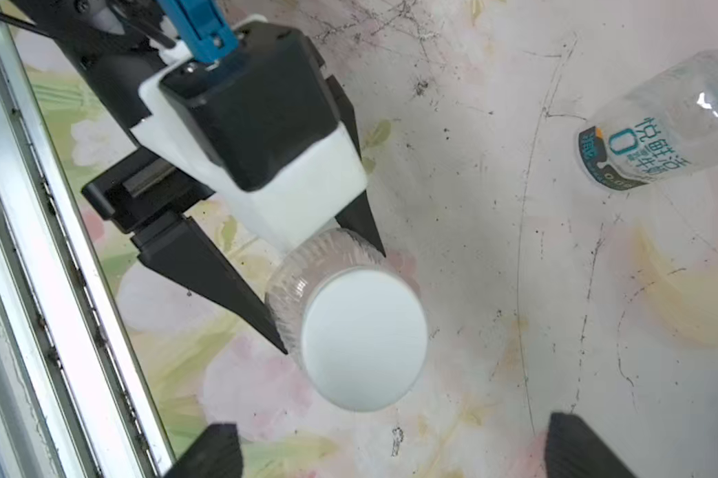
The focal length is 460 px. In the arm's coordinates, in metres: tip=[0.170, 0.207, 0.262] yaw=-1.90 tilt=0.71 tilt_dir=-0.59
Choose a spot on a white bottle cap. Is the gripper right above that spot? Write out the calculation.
White bottle cap: pixel (363, 340)
Where the gripper would land: (359, 395)
Offset right in the picture ≈ 0.000 m
Offset up in the picture ≈ 0.015 m
Picture right, in the arm's axes = (cos(yaw), sin(yaw)) = (cos(-1.90), sin(-1.90)) = (-0.323, -0.946)
Picture up, in the arm's axes = (-sin(yaw), cos(yaw)) = (0.946, -0.323)
Move = offset right * picture right + offset up * picture up = 0.000 * (-0.323, -0.946) + 0.015 * (0.946, -0.323) = (0.014, -0.005) m
Goal = tip + move = (0.170, 0.207) + (0.014, -0.005) = (0.184, 0.202) m
Length of the move = sqrt(0.014^2 + (-0.005)^2) = 0.015 m
Lined up (within 0.02 m)? 0.015 < 0.02, so yes
